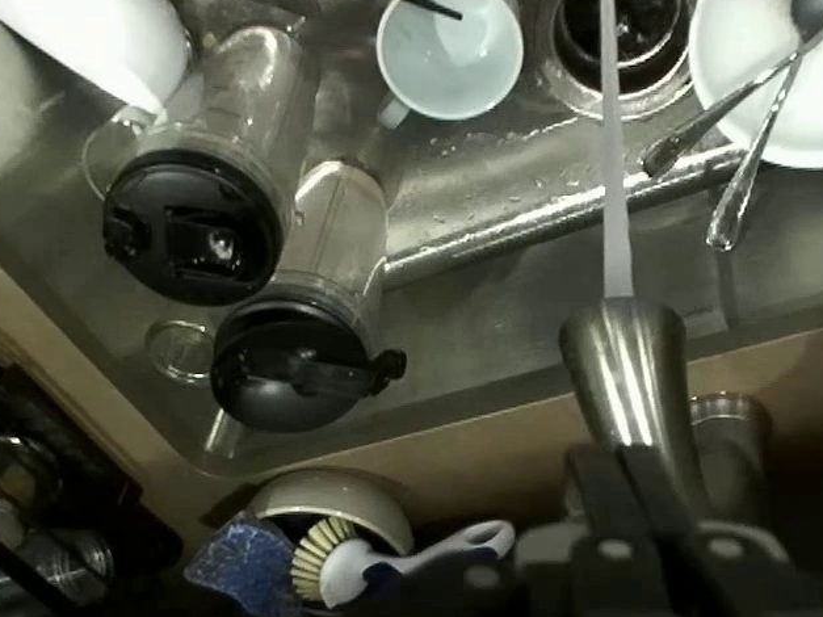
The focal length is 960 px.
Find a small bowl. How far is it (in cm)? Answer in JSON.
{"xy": [316, 491], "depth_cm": 66.7}
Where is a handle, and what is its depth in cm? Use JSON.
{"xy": [737, 196], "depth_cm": 62.1}
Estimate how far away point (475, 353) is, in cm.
68.2
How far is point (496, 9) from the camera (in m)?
0.545
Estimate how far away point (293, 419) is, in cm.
62.2
